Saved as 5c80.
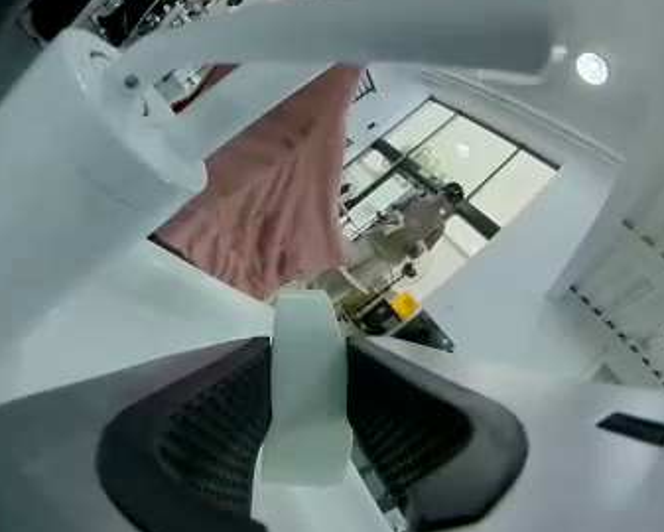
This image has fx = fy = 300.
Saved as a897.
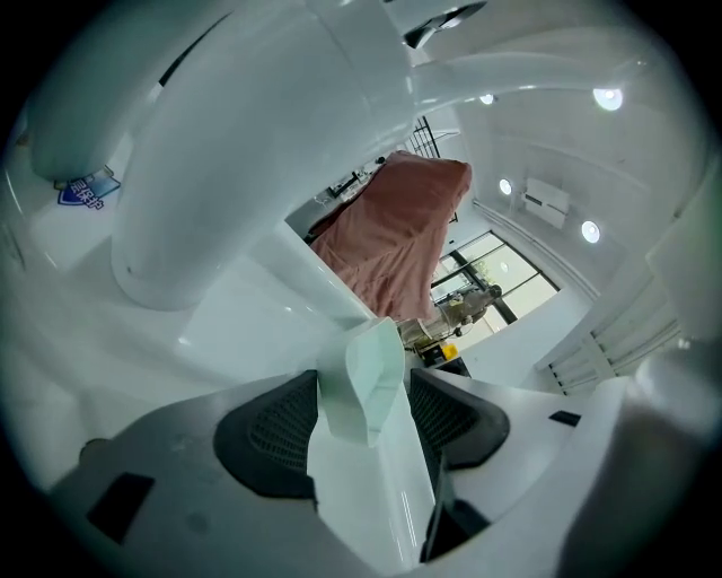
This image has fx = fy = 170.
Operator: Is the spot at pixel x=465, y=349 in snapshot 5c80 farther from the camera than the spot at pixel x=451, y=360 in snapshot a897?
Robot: yes
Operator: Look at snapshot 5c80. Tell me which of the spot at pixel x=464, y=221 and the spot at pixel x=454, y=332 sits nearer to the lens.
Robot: the spot at pixel x=454, y=332
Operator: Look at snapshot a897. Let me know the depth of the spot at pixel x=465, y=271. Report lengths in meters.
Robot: 5.07 meters
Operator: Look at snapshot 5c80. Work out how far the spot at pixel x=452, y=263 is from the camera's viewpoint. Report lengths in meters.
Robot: 4.66 meters
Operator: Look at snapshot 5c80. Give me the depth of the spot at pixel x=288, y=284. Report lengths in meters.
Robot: 0.95 meters
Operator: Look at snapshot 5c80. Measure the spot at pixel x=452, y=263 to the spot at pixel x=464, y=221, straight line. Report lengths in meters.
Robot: 0.79 meters
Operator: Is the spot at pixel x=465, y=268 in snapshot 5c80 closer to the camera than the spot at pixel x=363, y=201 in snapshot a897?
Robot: no
